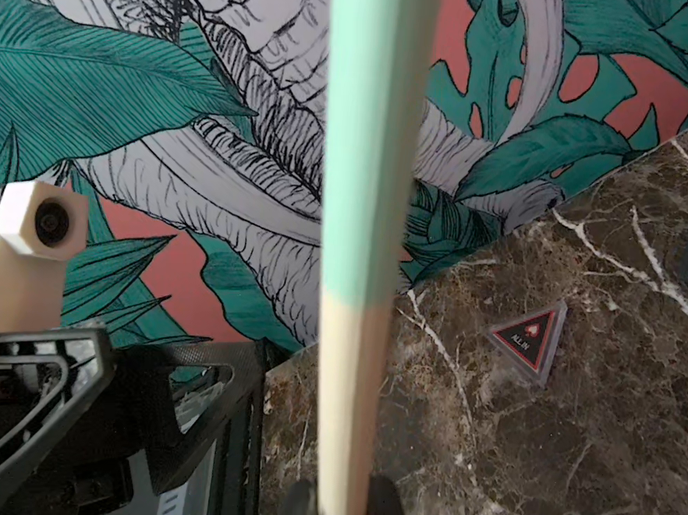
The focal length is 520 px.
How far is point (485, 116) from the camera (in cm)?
51.8
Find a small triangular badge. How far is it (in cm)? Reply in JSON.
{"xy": [525, 336], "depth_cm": 43.0}
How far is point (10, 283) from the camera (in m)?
0.230
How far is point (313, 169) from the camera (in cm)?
53.1
